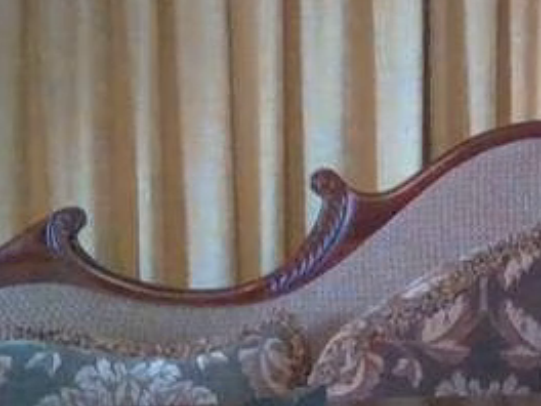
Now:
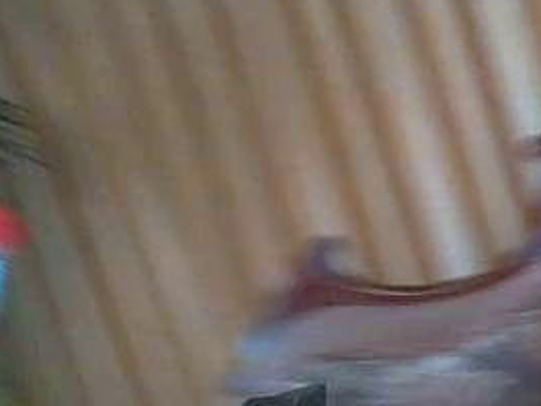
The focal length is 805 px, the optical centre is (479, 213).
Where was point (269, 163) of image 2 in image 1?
[31, 116]
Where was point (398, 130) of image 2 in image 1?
[185, 125]
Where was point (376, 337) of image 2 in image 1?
[93, 325]
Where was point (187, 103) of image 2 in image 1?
out of view
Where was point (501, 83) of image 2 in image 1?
[303, 112]
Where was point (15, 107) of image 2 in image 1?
out of view
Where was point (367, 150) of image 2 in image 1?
[145, 136]
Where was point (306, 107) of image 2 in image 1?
[92, 72]
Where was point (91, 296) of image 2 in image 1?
out of view
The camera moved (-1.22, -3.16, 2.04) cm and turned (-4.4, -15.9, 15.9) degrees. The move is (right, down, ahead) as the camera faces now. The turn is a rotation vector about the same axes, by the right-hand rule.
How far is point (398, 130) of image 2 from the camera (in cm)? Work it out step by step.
In image 1: (185, 125)
Lens distortion: small
Without the rotation = (185, 125) rotated by (4.4, 15.9, -15.9) degrees = (396, 120)
Parallax in y = 120 - 130 = -10 px
Pixels from centre = 120 - 213 = -93 px
Depth = (focal length * move down - pixels from centre * move ahead) / parallax = (805 * (-3.16) - (-93) * 2.04) / (-10) = (-2543.8 - (-189.72)) / (-10) = -2354.08 / (-10) = 235.4 cm
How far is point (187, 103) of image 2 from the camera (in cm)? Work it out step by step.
In image 1: out of view, so can't triangulate
Estimated depth ~ 240.5 cm
